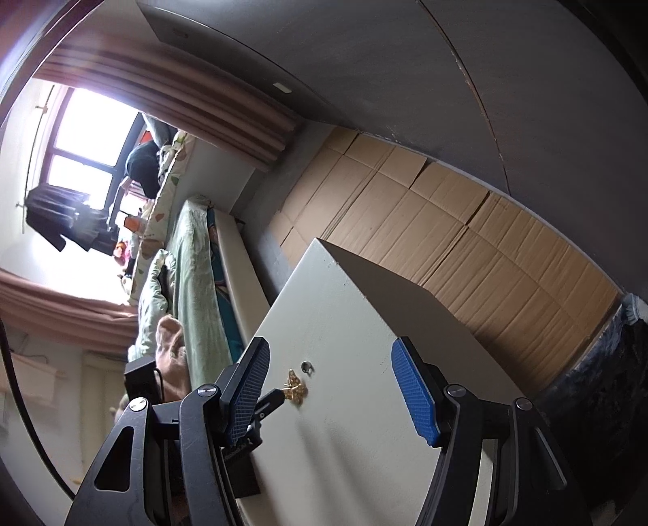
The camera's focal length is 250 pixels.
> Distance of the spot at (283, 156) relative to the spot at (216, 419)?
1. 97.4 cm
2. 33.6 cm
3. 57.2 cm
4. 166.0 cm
4
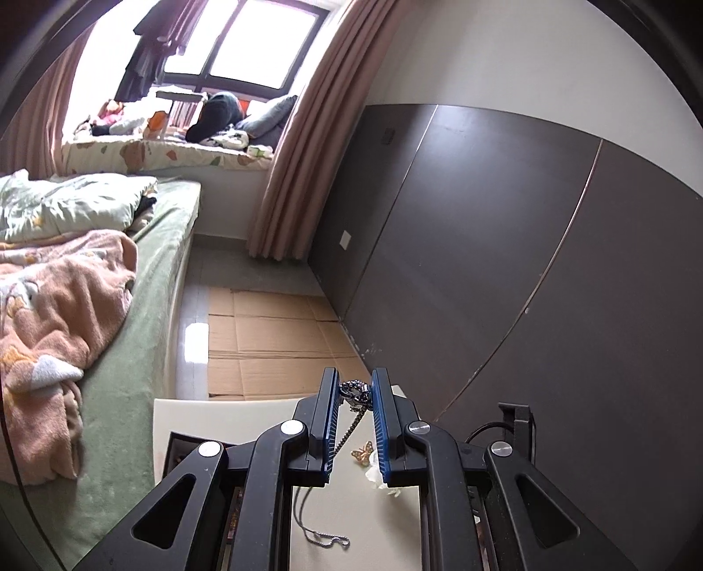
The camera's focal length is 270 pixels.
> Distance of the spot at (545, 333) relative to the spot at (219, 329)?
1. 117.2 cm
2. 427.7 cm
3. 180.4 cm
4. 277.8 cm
1
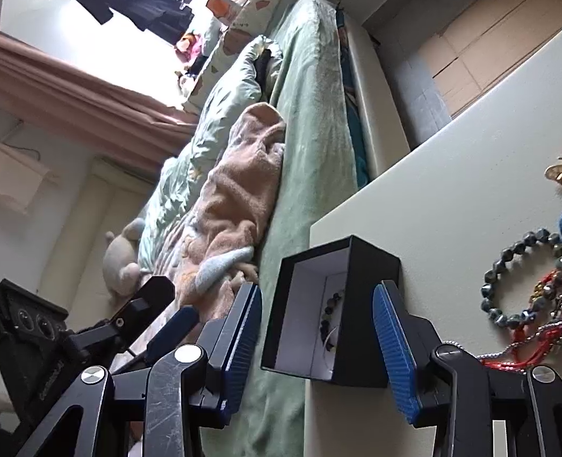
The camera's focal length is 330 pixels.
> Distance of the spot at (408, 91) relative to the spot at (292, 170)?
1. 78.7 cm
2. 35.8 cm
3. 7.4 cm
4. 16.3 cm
1
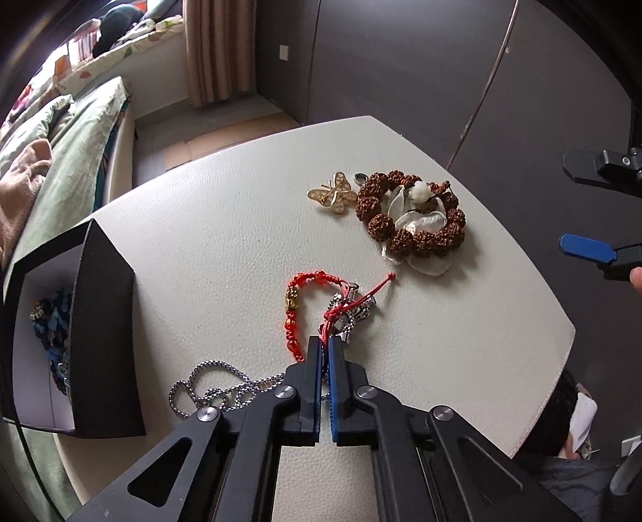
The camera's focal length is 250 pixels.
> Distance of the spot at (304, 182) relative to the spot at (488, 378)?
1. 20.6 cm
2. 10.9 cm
1
